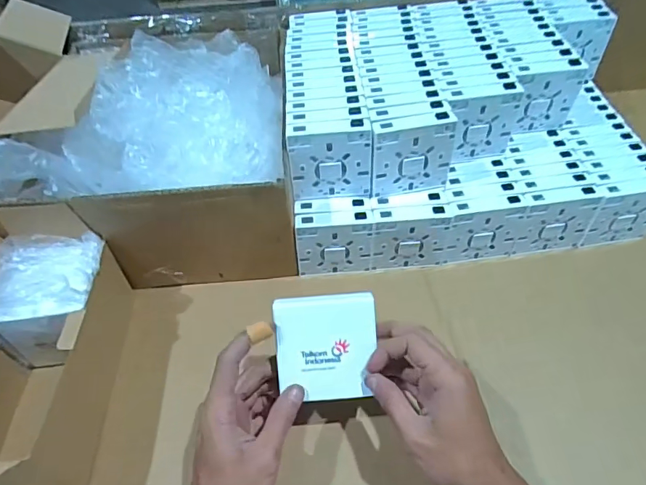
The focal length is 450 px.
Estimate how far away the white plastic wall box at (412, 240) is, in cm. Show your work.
Edges: (373, 237), (450, 237)
True span: about 9.1 cm
Span in pixels = 450 - 373 = 77 px
Depth = focal length * true span / span in pixels = 450 * 9.1 / 77 = 53.2 cm
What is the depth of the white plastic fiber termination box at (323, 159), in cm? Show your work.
Edges: (286, 153), (371, 153)
True span: about 9.2 cm
Span in pixels = 371 - 286 = 85 px
Depth = focal length * true span / span in pixels = 450 * 9.2 / 85 = 48.7 cm
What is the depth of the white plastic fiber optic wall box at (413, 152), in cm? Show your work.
Edges: (414, 114), (413, 191)
True span: about 8.3 cm
Span in pixels = sqrt((414 - 413)^2 + (191 - 114)^2) = 77 px
Depth = focal length * true span / span in pixels = 450 * 8.3 / 77 = 48.5 cm
